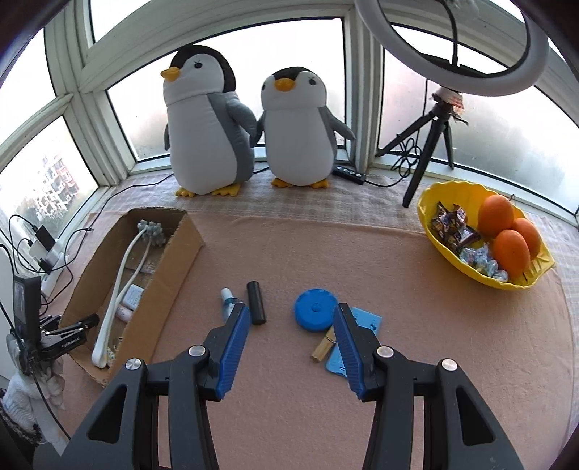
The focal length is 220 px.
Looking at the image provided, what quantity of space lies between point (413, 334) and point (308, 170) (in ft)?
0.964

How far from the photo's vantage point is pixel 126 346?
0.583 feet

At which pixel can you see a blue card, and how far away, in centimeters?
[365,320], 22.9 centimeters

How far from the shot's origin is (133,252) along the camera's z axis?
33.1cm

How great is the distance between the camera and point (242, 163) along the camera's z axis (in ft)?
1.242

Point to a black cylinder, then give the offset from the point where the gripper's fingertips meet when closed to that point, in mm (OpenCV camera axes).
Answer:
(256,302), offset (-40, 22, 121)

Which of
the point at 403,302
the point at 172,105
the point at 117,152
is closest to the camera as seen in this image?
the point at 403,302

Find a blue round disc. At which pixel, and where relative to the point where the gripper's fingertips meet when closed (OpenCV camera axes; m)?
(314, 309), offset (0.025, 0.027, 0.109)

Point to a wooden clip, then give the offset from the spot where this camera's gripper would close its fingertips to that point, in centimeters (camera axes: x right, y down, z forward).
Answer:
(323, 347), offset (3.2, 6.1, 8.2)

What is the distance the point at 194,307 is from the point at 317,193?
0.887 feet

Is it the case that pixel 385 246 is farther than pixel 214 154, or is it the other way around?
pixel 214 154

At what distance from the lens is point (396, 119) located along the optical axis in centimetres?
34.5

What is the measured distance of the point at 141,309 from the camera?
0.670ft

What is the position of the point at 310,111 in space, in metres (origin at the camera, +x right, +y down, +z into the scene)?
(0.030, -0.210, 0.287)

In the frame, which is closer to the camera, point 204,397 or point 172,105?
point 204,397

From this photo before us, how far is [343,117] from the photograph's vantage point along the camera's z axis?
0.375m

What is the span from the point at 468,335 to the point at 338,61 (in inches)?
18.64

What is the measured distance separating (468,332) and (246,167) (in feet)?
1.442

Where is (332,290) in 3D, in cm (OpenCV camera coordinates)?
(5.0, 4.7, 26.5)

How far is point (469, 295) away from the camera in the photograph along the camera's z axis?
0.229 meters

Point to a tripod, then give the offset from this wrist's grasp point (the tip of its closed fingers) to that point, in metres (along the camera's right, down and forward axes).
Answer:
[430, 137], offset (0.218, -0.214, 0.137)

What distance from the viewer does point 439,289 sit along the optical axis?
0.801 feet

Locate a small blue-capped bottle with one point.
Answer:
[227,298]
